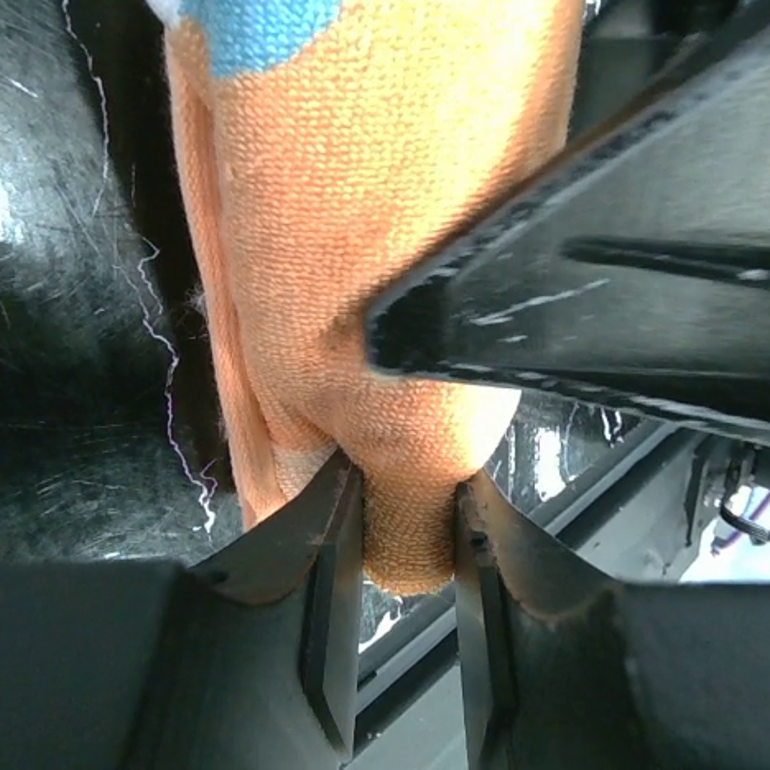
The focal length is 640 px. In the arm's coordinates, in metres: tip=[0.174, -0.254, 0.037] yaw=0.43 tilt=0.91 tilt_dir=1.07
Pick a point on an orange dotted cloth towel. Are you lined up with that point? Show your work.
Orange dotted cloth towel: at (356, 115)
Spot straight below the gripper: (326, 423)
Error right in the picture ~ -0.030 m, ignoring height (the point only appears right of the landing spot because of the viewpoint)
Error up in the picture ~ 0.074 m
Picture right, in the arm's axes = (cos(yaw), sin(yaw)) = (cos(0.43), sin(0.43)) = (0.909, 0.417)
Picture up, in the arm's axes = (-sin(yaw), cos(yaw)) = (-0.417, 0.909)
Move = error right * picture right + error up * picture up = -0.030 * (0.909, 0.417) + 0.074 * (-0.417, 0.909) = (-0.058, 0.055) m
Target = tip + move = (0.174, -0.254) + (-0.058, 0.055) = (0.116, -0.199) m
Distance to move = sqrt((-0.058)**2 + 0.055**2) = 0.080 m
Lined up (within 0.02 m)? 0.080 >= 0.02, so no
